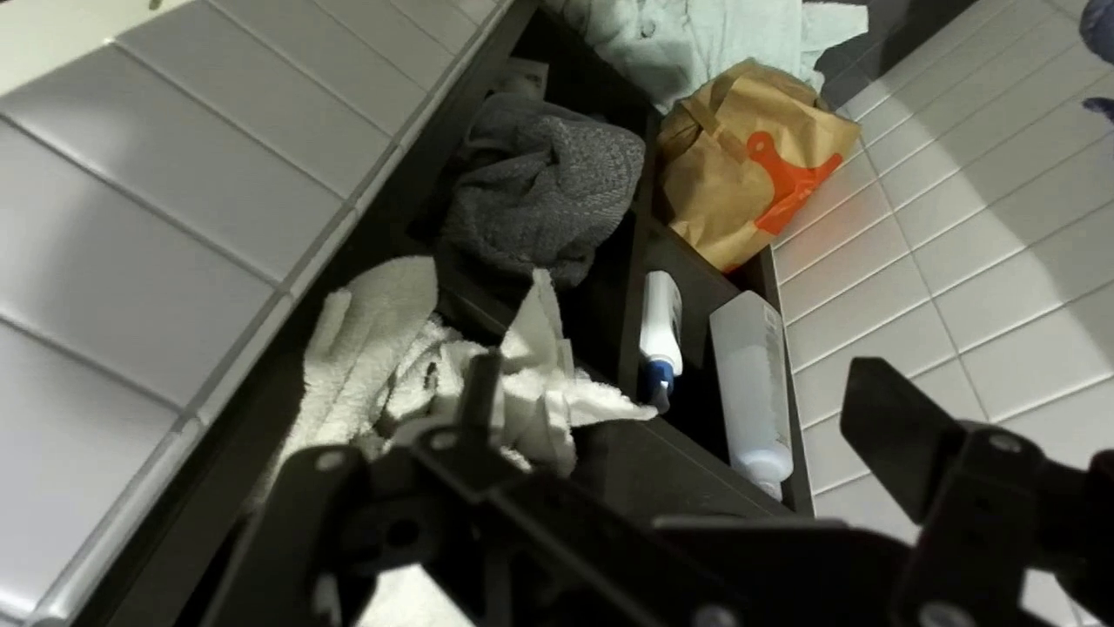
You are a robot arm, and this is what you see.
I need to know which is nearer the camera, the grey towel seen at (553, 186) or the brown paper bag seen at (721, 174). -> grey towel
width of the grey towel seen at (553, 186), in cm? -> 14
